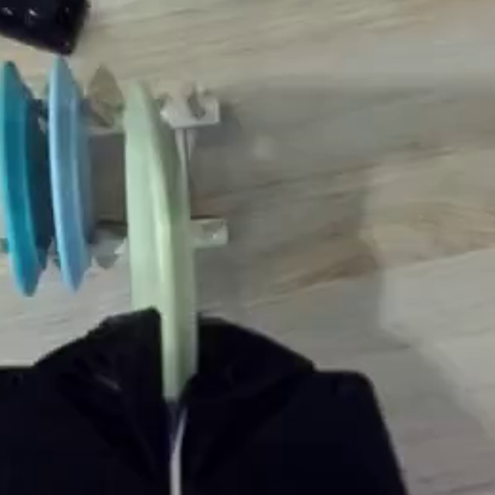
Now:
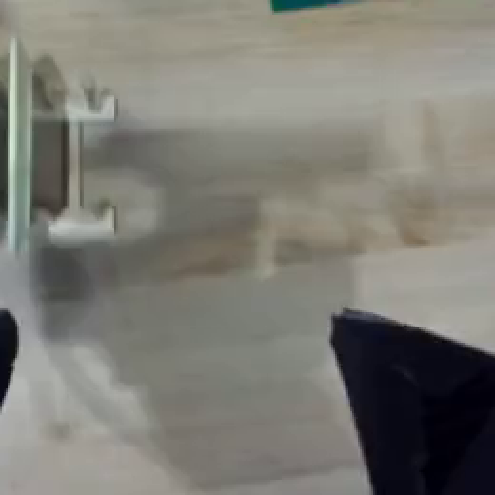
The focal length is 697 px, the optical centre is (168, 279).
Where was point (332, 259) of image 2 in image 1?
[480, 250]
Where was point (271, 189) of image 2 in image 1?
[403, 176]
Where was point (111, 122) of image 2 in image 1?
[217, 125]
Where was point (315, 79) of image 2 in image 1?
[444, 48]
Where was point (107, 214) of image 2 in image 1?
[224, 223]
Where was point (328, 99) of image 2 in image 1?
[462, 70]
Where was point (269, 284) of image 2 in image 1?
[410, 284]
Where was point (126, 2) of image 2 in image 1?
out of view
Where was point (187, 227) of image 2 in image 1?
[311, 228]
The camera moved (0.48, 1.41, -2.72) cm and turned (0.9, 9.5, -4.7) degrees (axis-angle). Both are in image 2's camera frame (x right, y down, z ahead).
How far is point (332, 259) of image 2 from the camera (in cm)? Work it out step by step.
In image 1: (480, 250)
Lens distortion: small
Without the rotation = (480, 250) rotated by (-0.9, -9.5, 4.7) degrees = (351, 282)
Shift in y = 282 - 259 = 23 px
Pixels from centre = 282 - 279 = 3 px
Depth = (focal length × move down - pixels from centre × move ahead) / shift = (697 × 1.41 - 3 × (-2.72)) / 23 = (982.77 - (-8.16)) / 23 = 990.93 / 23 = 43.1 cm
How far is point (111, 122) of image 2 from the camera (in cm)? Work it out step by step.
In image 1: (217, 125)
Lens distortion: small
Without the rotation = (217, 125) rotated by (-0.9, -9.5, 4.7) degrees = (113, 136)
Shift in y = 136 - 122 = 14 px
Pixels from centre = 136 - 279 = -143 px
Depth = (focal length × move down - pixels from centre × move ahead) / shift = (697 × 1.41 - (-143) × (-2.72)) / 14 = (982.77 - 388.96) / 14 = 593.81 / 14 = 42.4 cm
